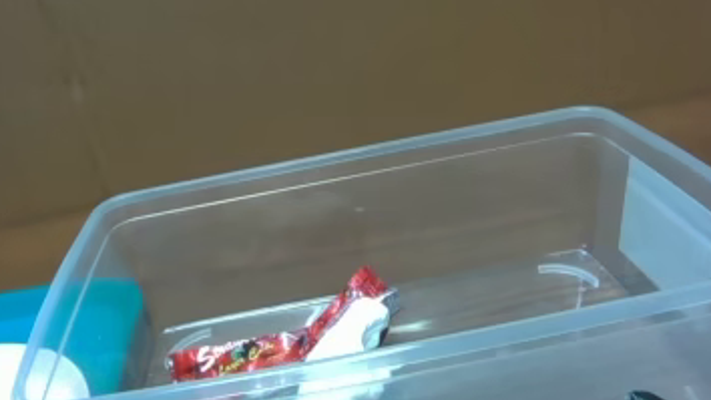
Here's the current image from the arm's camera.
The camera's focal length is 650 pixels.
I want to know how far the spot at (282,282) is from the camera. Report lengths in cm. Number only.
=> 42.3
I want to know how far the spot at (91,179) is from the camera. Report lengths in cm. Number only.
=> 60.5
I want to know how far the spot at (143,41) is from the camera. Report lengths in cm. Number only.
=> 55.3
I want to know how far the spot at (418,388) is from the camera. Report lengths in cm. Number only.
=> 24.7
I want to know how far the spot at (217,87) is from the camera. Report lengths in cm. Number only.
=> 58.1
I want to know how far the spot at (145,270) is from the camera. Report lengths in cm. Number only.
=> 39.9
